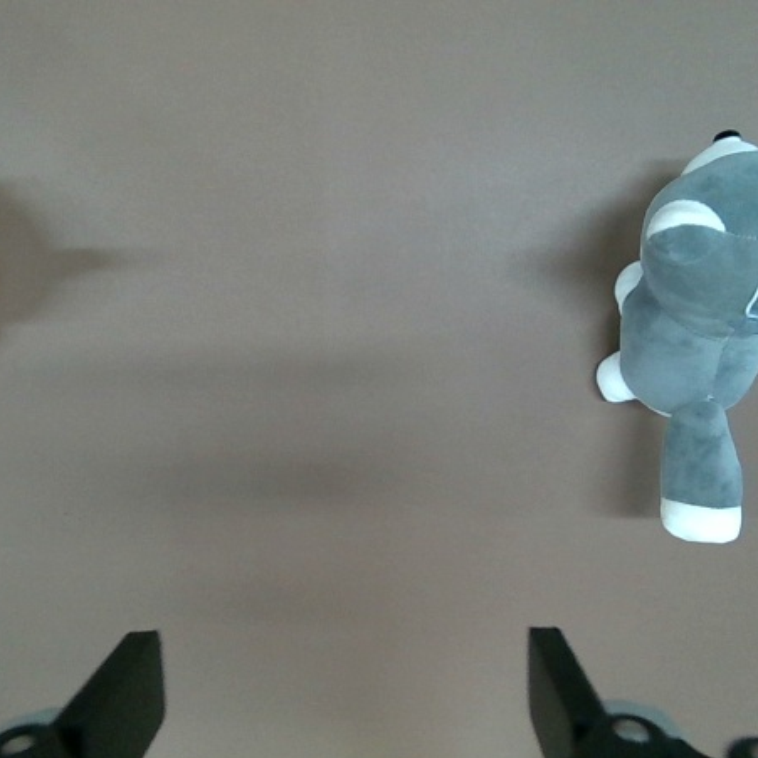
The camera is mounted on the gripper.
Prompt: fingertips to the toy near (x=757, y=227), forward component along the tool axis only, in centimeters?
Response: 20.9 centimeters

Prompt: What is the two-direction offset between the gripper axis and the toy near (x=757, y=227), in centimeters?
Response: right: 21.7 centimeters / up: 13.5 centimeters

